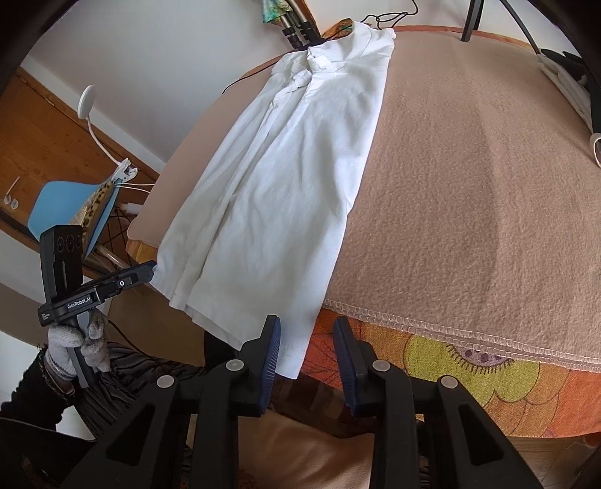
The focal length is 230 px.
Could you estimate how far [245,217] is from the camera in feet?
0.624

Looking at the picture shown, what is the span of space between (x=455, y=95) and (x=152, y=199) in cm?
54.2

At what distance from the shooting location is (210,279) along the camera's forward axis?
0.600ft

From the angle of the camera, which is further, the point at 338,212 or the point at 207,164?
the point at 207,164

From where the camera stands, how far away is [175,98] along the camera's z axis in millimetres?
752

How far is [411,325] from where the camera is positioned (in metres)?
0.111

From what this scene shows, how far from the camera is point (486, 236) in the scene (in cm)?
10.3

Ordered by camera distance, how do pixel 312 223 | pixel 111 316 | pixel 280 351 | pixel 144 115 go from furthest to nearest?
pixel 111 316, pixel 144 115, pixel 312 223, pixel 280 351

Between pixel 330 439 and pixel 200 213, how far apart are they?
42.9 centimetres

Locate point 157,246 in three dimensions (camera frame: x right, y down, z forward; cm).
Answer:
(-21.6, -2.2, 29.6)

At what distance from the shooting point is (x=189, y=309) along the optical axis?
0.187 metres

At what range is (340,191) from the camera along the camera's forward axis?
153 mm

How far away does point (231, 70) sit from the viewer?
568mm

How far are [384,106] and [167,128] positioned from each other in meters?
1.348

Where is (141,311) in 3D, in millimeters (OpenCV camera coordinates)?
(-1067, 334, 1233)

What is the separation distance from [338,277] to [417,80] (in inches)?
9.44

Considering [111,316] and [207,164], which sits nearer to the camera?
[207,164]

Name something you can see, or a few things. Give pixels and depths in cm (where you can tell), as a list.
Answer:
- blue chair (64, 199)
- long white garment (286, 180): 18.9 cm
